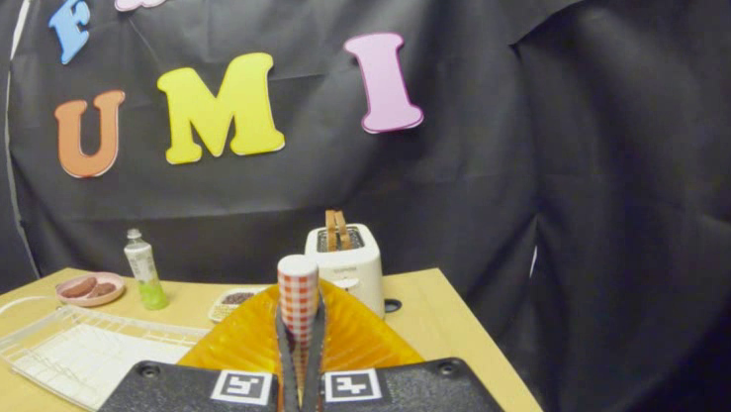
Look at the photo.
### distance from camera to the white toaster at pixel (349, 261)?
48.6cm, roughly.

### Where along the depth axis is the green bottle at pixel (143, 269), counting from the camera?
Roughly 54.1cm from the viewpoint.

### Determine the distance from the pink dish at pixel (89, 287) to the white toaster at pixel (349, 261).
The distance is about 71.1cm.

